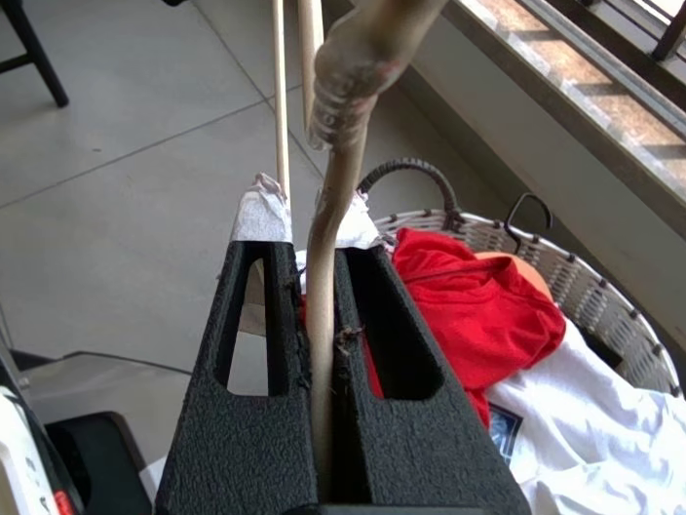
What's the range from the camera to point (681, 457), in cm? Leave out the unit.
55.2

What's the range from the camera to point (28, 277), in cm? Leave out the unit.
100.1

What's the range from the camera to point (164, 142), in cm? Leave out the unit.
116.0

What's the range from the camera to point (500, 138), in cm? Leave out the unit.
104.7

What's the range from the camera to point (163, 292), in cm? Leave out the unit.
100.0

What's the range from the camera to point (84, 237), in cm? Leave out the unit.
104.4

